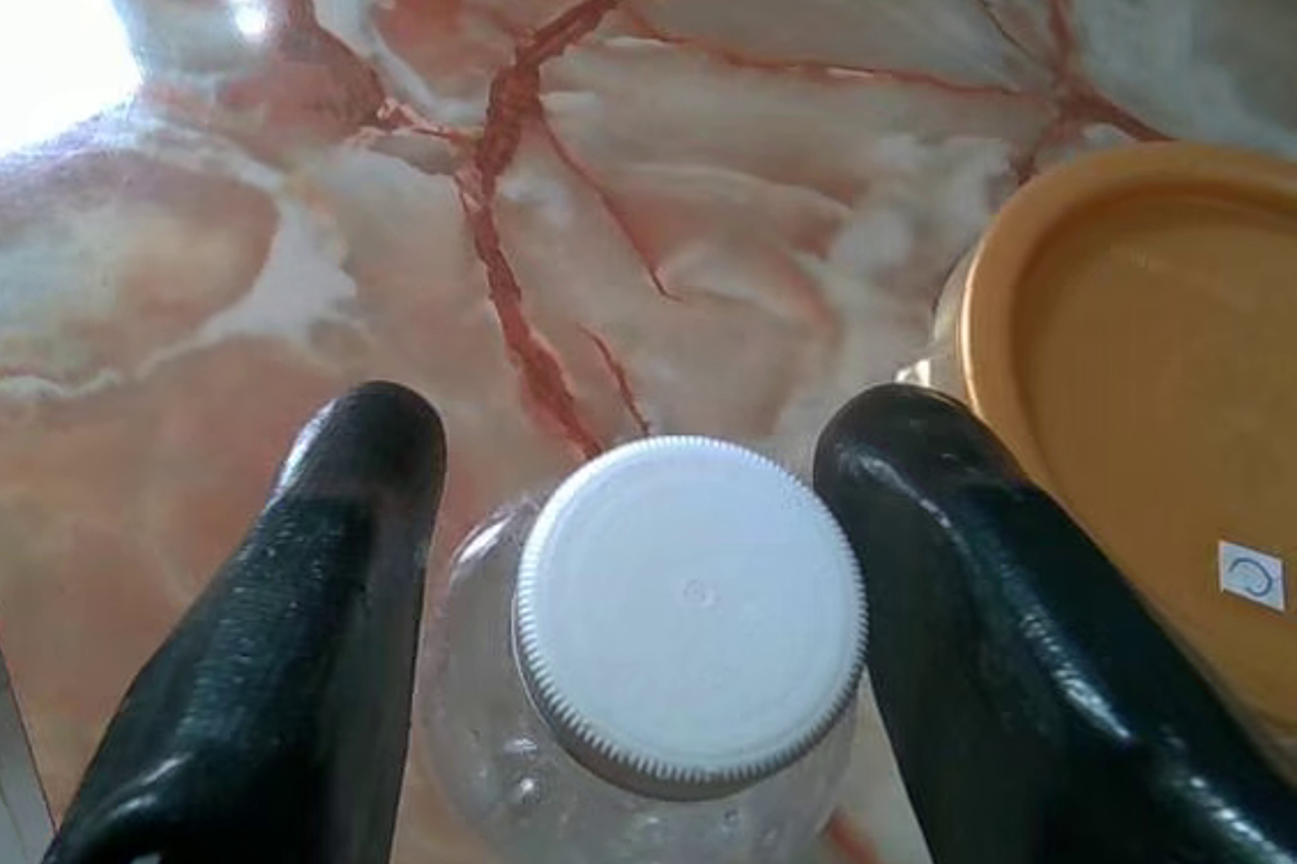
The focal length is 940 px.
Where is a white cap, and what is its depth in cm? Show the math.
Position in the image: (689, 604)
Edges: (606, 454), (766, 773)
Size in the image = sqrt((766 - 606)**2 + (773 - 454)**2) = 357 px
Actual size ~ 3.0 cm
Distance = focal length * actual size / size in the image = 940 * 3.0 / 357 = 7.9 cm
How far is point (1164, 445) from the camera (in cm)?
17.9
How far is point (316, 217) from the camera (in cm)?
24.5
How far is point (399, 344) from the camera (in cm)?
23.0
